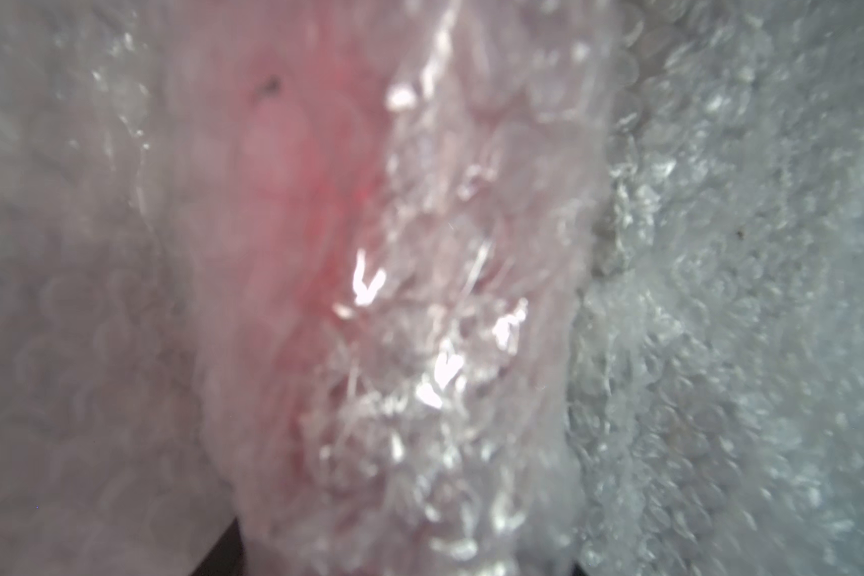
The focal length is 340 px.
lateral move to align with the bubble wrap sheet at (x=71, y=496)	9.0 cm to the left
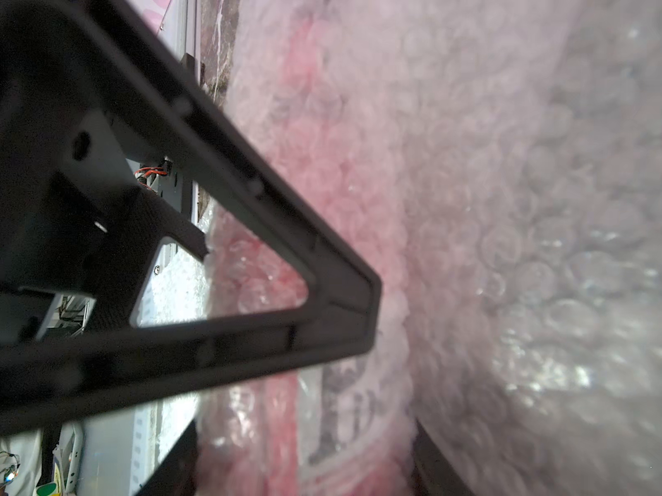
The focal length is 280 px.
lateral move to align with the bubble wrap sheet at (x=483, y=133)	5.8 cm to the right
